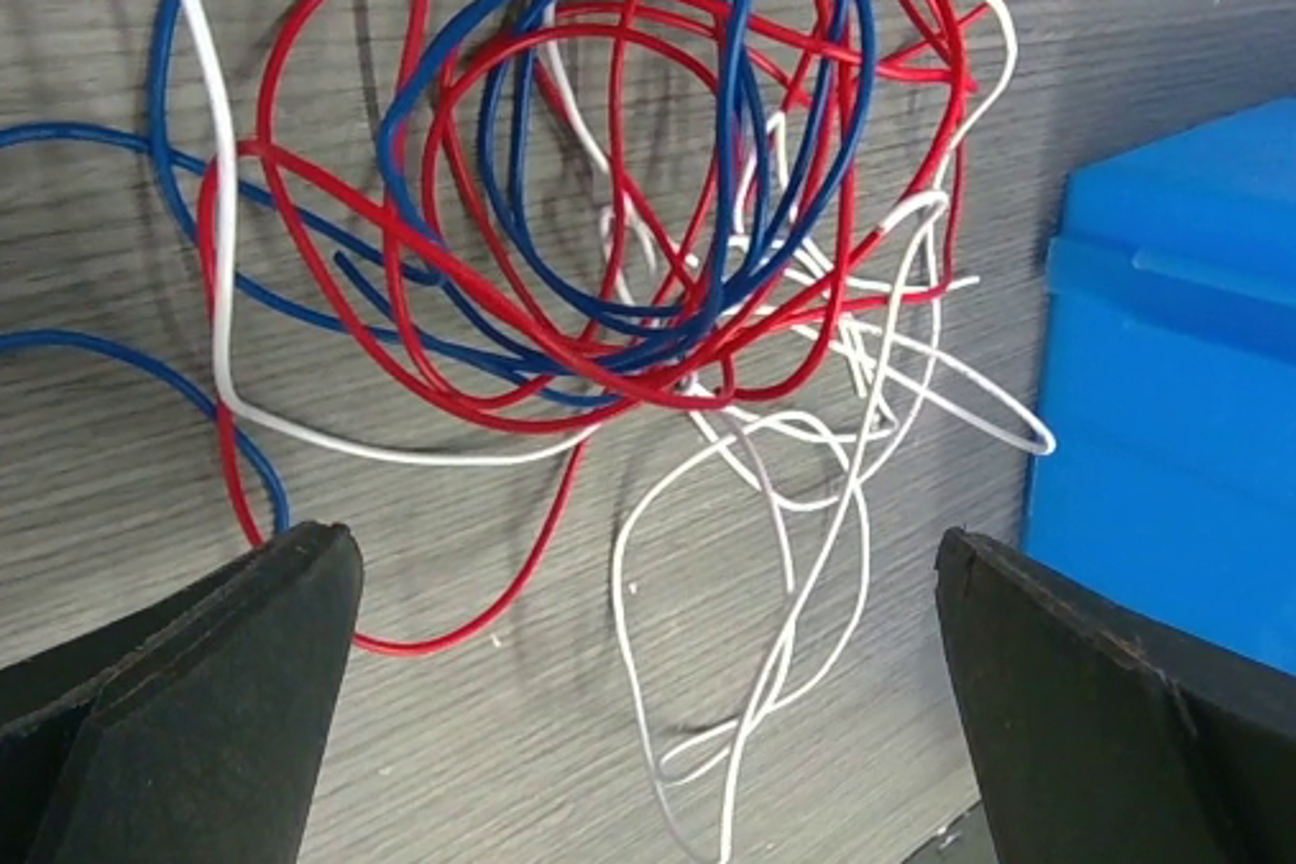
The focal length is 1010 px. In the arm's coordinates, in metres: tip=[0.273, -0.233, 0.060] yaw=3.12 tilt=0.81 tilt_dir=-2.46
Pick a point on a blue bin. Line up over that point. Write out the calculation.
Blue bin: pixel (1264, 389)
Where the gripper would land: (483, 444)
Gap right in the image: about 0.178 m
Gap up in the image: about -0.010 m (as if seen from straight overhead; perspective puts the point's pixel above the landing spot)
Image right, in the arm's axes = (cos(yaw), sin(yaw)) = (cos(3.12), sin(3.12)) = (-1.000, 0.022)
Image up, in the arm's axes = (-sin(yaw), cos(yaw)) = (-0.022, -1.000)
Move = gap right * image right + gap up * image up = 0.178 * (-1.000, 0.022) + (-0.010) * (-0.022, -1.000) = (-0.178, 0.014) m
New position = tip + move = (0.273, -0.233) + (-0.178, 0.014) = (0.095, -0.219) m
Length of the move = sqrt((-0.178)^2 + 0.014^2) = 0.179 m
Lined up before moving (within 0.02 m)? 0.179 >= 0.02, so no
